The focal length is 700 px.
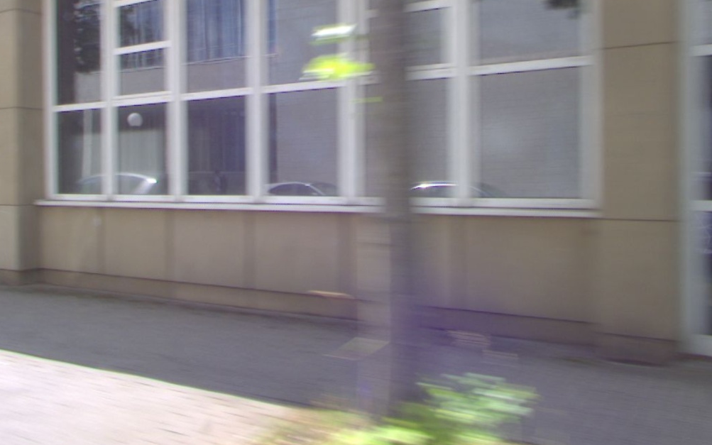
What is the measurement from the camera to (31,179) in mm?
9005

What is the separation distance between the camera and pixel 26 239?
899cm

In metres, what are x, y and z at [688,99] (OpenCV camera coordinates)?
(2.51, -0.90, 5.41)

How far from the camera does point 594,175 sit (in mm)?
5904

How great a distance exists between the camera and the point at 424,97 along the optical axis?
2.88m

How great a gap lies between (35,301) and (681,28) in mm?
7087

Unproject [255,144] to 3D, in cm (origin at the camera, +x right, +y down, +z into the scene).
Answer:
(-109, -81, 747)

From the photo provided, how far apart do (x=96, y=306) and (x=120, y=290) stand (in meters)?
0.76

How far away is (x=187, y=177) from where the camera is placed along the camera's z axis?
8.10 m

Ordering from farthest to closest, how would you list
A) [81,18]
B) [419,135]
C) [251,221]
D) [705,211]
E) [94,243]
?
[81,18], [94,243], [251,221], [705,211], [419,135]

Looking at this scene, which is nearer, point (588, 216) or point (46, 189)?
point (588, 216)

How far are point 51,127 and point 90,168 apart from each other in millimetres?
759

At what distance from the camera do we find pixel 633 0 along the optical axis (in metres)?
5.21

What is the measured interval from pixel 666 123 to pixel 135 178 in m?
6.58

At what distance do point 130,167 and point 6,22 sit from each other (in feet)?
8.10

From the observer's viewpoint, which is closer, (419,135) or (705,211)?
(419,135)

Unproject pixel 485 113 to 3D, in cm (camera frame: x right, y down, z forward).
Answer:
(114, -94, 625)

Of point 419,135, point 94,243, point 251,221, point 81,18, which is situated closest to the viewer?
point 419,135

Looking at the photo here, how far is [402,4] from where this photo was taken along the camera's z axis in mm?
2832

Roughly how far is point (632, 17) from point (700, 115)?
94 centimetres

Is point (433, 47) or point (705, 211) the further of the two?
point (705, 211)

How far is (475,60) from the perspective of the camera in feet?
20.7

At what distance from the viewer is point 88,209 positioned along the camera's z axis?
343 inches
